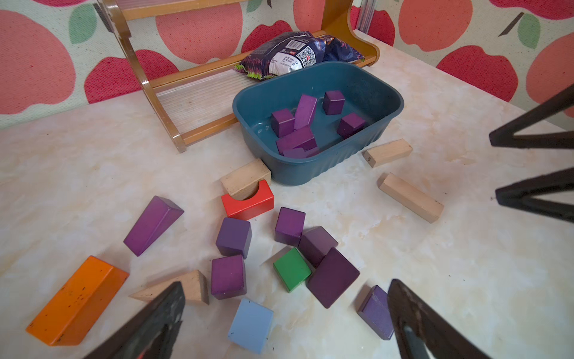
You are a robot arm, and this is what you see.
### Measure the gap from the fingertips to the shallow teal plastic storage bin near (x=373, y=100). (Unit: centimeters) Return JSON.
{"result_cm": 33.4}

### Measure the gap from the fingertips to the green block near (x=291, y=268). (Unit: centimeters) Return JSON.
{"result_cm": 11.9}

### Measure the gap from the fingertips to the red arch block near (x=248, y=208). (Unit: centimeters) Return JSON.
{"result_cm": 14.5}

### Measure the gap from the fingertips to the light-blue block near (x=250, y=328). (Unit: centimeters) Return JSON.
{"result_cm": 10.1}

